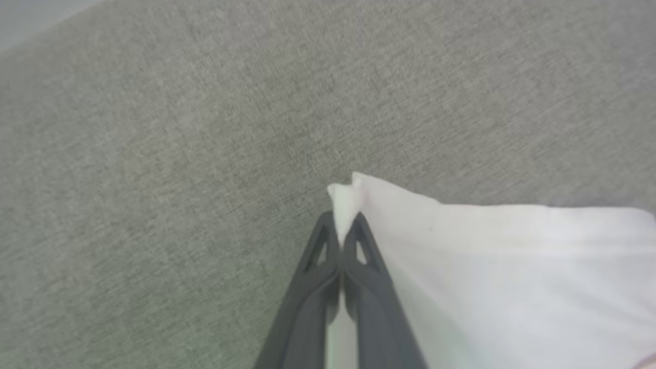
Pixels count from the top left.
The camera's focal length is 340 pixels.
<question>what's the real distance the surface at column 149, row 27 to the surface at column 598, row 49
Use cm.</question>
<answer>19.1</answer>
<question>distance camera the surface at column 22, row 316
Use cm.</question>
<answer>12.4</answer>
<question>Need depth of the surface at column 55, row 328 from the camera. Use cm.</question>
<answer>12.3</answer>
